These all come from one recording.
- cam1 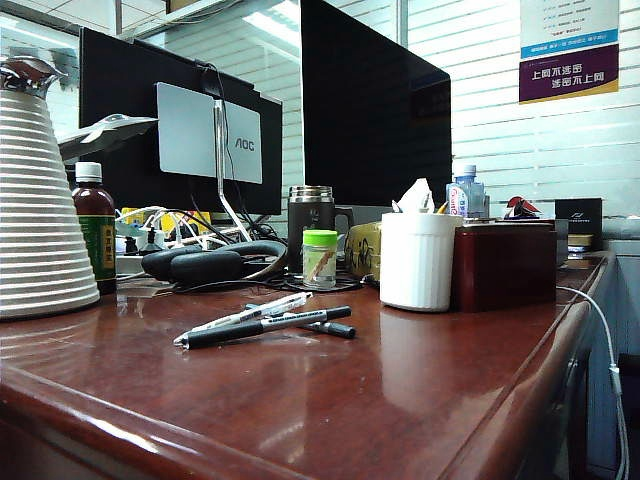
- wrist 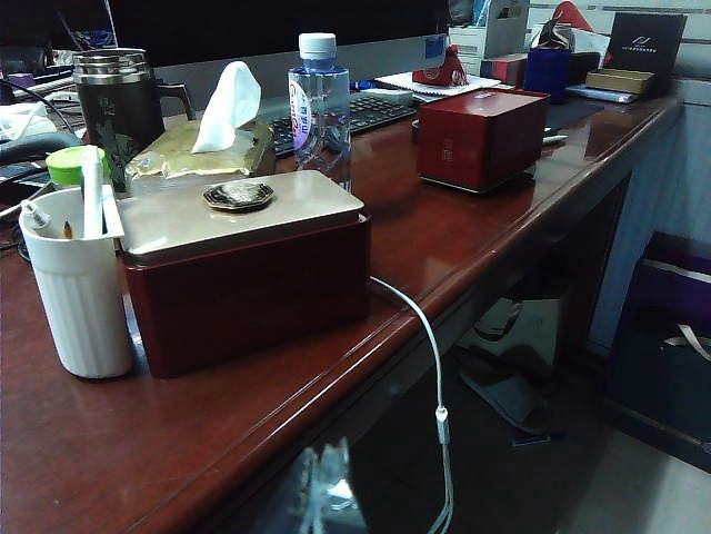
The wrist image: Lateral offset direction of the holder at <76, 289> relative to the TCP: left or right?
Left.
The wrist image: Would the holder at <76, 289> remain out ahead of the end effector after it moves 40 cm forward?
Nope.
